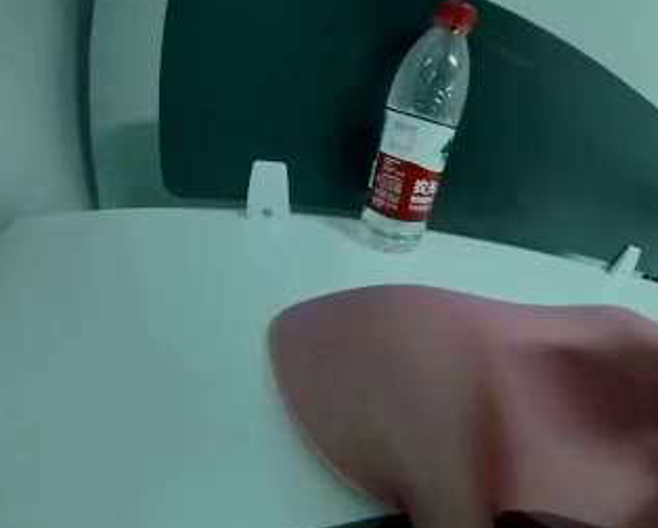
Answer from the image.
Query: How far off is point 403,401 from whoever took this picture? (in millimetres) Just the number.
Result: 120
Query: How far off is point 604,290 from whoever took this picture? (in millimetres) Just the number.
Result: 323
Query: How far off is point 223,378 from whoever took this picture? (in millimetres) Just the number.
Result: 179
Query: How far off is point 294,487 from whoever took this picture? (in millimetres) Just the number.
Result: 123
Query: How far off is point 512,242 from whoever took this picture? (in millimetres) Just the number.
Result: 381
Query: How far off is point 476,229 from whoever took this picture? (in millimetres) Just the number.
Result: 374
